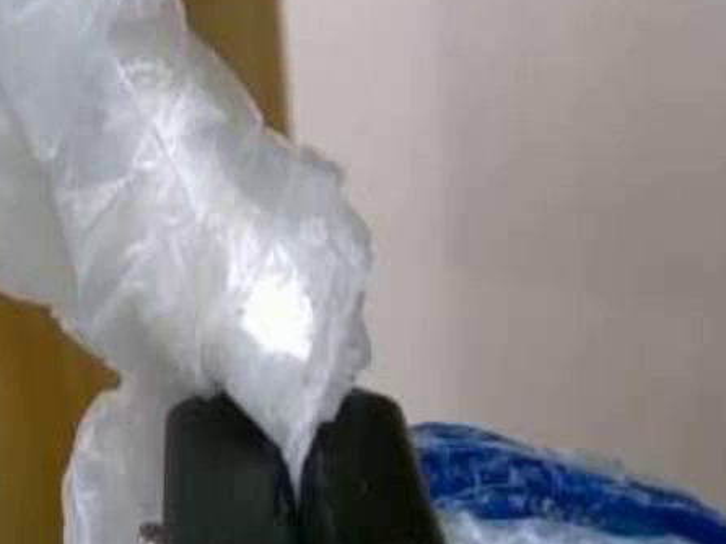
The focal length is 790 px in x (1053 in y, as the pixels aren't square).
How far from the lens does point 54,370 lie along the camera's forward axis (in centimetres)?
40.2

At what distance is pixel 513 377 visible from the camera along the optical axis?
907 mm

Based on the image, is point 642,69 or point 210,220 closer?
point 210,220

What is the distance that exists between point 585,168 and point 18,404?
1.932 ft

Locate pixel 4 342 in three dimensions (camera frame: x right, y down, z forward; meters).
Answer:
(-0.181, 0.025, 0.373)

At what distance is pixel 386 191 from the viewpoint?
92.2 cm

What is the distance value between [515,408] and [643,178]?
23.0cm

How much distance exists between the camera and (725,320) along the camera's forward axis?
79.2cm

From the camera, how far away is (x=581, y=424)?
34.75 inches

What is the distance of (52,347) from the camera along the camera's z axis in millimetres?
401

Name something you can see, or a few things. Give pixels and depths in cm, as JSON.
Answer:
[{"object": "crumpled white plastic bag", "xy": [67, 122], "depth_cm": 11.7}]

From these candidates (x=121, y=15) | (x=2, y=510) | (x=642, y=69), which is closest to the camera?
(x=121, y=15)

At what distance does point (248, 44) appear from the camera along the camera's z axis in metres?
0.537

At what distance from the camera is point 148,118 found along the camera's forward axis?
4.68 inches

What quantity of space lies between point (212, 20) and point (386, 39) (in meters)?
0.394

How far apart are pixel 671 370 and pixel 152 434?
76.8 centimetres

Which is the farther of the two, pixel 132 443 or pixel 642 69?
pixel 642 69

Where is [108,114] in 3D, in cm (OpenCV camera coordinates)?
(-3.9, -1.8, 11.8)
